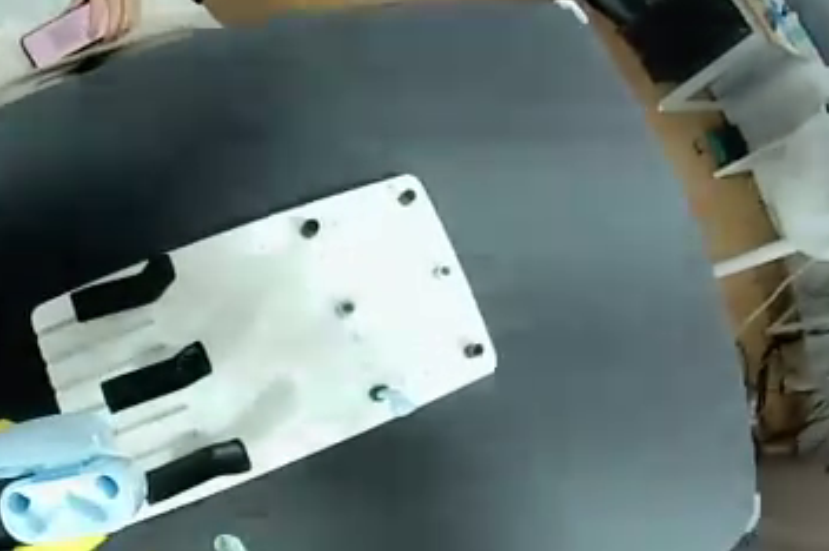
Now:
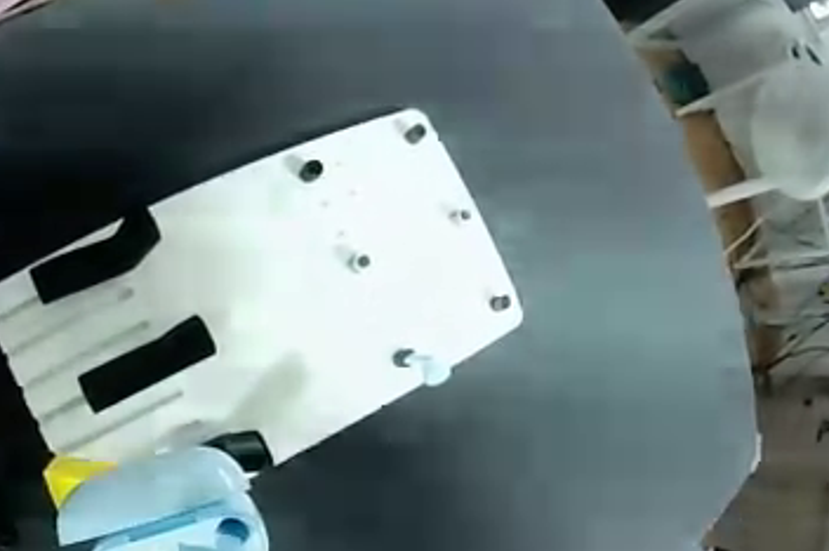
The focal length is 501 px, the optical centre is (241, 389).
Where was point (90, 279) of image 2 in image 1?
[118, 306]
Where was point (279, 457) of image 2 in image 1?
[262, 466]
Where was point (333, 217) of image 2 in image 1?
[326, 269]
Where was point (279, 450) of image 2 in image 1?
[262, 460]
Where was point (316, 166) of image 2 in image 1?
[314, 224]
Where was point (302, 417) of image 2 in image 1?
[288, 436]
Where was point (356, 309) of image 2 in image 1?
[340, 348]
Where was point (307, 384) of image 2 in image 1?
[293, 409]
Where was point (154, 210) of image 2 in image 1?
[173, 255]
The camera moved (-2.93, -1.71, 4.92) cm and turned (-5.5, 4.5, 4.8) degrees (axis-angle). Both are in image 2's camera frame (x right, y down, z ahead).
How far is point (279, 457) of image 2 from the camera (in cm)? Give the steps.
In image 1: (262, 466)
Lens distortion: small
Corrected for the turn = (262, 466) rotated by (5.5, -4.5, -4.8) degrees = (227, 417)
Disparity in x = 227 - 279 = -52 px
Pixels from centre = 227 - 241 = -14 px
Depth = (focal length * move right - pixels from centre * move ahead) / disparity = (501 * (-2.93) - (-14) * 4.92) / (-52) = (-1467.93 - (-68.88)) / (-52) = -1399.05 / (-52) = 26.9 cm
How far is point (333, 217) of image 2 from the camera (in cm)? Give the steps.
In image 1: (326, 269)
Lens distortion: too large to triangulate
Depth by eye ≈ 27.3 cm
